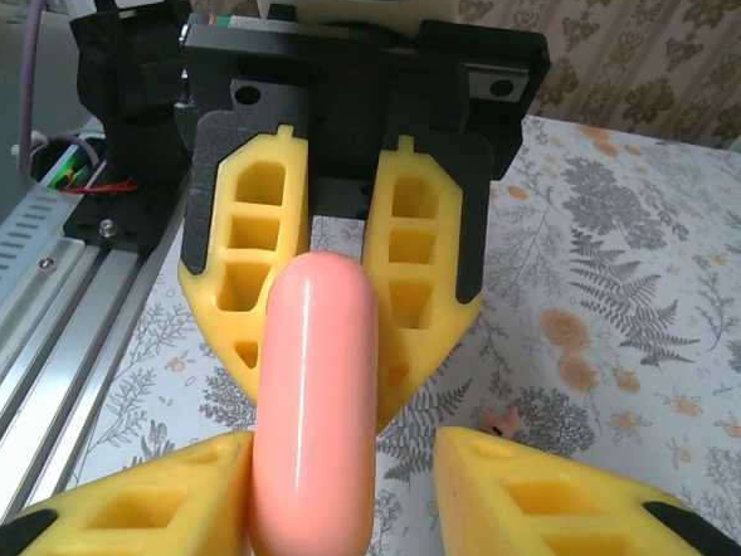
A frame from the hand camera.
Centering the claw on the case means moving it six millimetres to the left and eighteen millimetres up.
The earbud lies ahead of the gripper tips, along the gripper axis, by one hundred eighty-two millimetres.
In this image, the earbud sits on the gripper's right.
